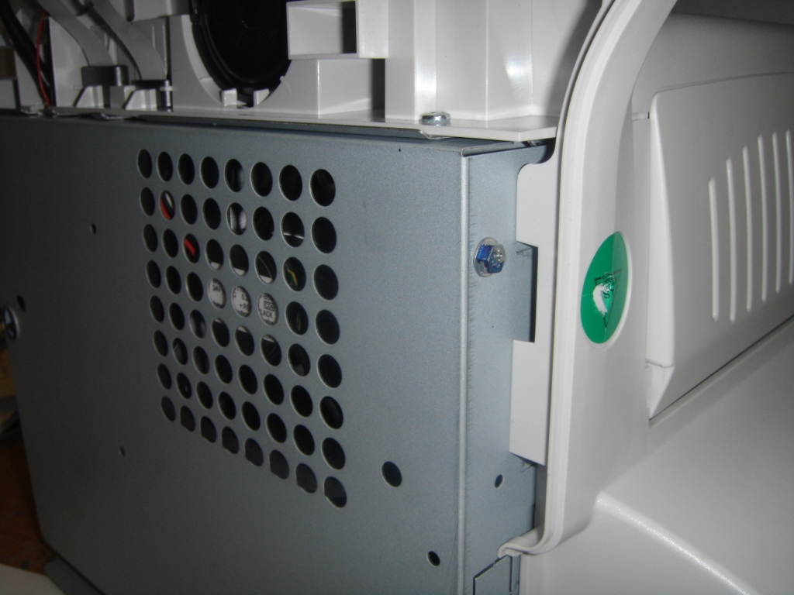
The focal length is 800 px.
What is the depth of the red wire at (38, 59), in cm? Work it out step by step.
Opposite edges: (41, 14), (45, 106)
Actual size ≈ 3.3 cm
Apparent size = √((45 − 41)² + (106 − 14)²) = 92 px
Distance = focal length × actual size / apparent size = 800 × 3.3 / 92 = 28.7 cm
